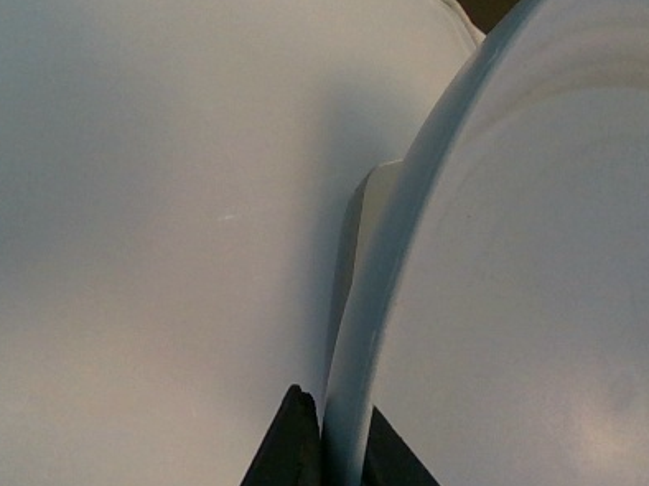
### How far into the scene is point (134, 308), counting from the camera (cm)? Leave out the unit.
41.0

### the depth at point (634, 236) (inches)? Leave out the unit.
6.1

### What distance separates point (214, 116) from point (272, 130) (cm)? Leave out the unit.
5.4

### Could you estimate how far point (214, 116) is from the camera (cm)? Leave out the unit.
48.0

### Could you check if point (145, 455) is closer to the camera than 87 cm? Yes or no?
Yes

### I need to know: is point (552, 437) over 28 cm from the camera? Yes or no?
No

